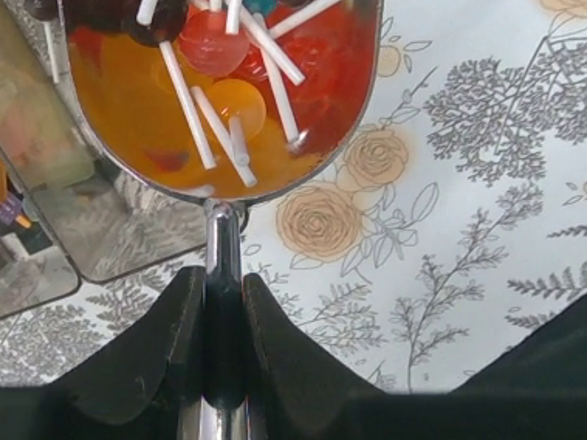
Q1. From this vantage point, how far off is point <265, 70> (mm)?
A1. About 123 millimeters from the camera.

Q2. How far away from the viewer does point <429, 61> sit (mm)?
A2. The camera is 250 millimeters from point <429, 61>.

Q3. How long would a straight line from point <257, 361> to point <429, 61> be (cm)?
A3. Looks like 19.0 centimeters.

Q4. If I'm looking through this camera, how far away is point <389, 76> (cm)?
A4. The depth is 25.4 centimeters.

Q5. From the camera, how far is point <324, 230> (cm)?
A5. About 29.0 centimeters.

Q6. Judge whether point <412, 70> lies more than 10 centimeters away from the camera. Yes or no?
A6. yes

